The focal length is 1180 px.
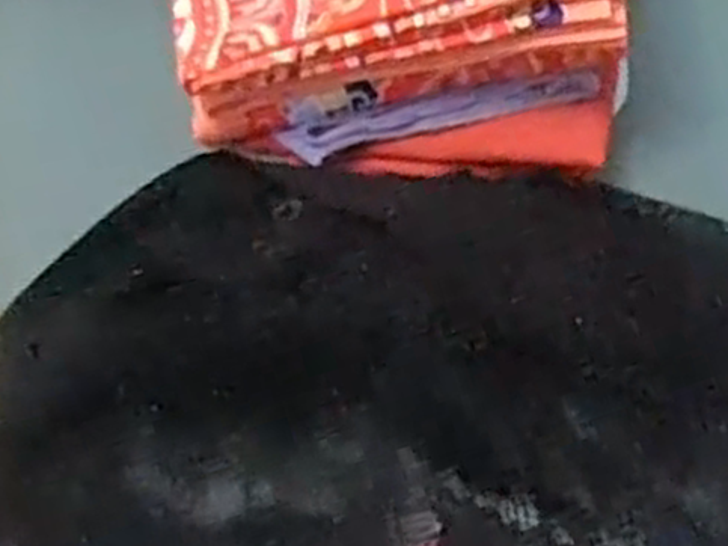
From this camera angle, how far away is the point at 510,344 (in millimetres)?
527

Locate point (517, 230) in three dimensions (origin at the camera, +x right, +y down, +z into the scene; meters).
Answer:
(0.071, -0.020, 0.543)

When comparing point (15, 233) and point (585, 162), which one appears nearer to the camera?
point (585, 162)

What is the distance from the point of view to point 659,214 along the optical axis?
538mm

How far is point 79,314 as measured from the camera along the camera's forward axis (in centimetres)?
53.2

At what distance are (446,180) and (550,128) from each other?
0.054 metres

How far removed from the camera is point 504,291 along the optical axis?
1.758 feet

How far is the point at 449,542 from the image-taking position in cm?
48.0

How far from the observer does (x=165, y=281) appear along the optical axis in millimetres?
541

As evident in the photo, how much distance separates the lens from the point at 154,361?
1.724 feet

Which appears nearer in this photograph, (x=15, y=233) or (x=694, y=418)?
(x=694, y=418)

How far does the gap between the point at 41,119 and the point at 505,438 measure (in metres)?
0.298

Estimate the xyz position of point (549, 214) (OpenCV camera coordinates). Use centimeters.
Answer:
(8.6, -2.7, 54.4)

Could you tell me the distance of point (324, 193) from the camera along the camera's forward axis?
1.807 ft

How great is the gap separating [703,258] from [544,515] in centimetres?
13.7

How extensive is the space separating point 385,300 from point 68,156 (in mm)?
202

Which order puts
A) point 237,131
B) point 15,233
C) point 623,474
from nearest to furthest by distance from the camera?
1. point 623,474
2. point 237,131
3. point 15,233

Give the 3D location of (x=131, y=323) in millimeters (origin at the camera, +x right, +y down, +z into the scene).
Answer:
(-100, 21, 531)

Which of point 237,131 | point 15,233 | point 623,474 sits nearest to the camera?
point 623,474

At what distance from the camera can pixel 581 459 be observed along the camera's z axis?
505 mm

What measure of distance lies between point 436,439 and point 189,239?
0.473ft

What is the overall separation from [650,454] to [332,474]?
0.444 feet

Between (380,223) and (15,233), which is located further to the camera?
(15,233)
